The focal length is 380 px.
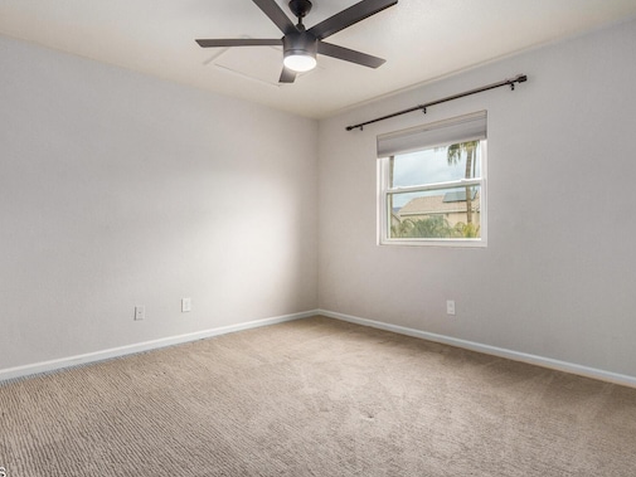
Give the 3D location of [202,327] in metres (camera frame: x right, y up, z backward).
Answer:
(-1.13, -0.87, -3.75)

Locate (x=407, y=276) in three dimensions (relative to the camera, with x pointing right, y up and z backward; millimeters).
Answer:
(902, -378, -3857)

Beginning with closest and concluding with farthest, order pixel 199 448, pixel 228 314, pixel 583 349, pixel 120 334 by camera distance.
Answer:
1. pixel 199 448
2. pixel 583 349
3. pixel 120 334
4. pixel 228 314

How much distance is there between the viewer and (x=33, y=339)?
283cm

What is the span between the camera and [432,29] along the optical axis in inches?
104

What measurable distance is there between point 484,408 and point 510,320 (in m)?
1.10

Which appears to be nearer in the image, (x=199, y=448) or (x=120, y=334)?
(x=199, y=448)

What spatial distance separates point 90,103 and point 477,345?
12.5ft

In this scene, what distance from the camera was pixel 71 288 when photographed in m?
2.99

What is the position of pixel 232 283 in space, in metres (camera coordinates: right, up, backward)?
(-0.89, -0.47, -3.97)

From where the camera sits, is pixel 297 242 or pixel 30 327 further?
pixel 297 242

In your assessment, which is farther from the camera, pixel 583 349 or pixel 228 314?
pixel 228 314

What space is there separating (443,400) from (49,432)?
219 cm

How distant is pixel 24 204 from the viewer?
2779 mm

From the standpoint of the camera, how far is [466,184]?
3452 millimetres

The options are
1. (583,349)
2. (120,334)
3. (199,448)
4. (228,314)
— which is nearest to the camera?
(199,448)

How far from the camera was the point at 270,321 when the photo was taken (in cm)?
428

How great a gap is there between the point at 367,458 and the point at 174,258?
2.50m

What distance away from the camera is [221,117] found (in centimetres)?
387

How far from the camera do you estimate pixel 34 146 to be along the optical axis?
282 cm

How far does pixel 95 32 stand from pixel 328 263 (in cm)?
318

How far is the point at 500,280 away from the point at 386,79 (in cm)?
206

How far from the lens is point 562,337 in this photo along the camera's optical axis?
2.85 m
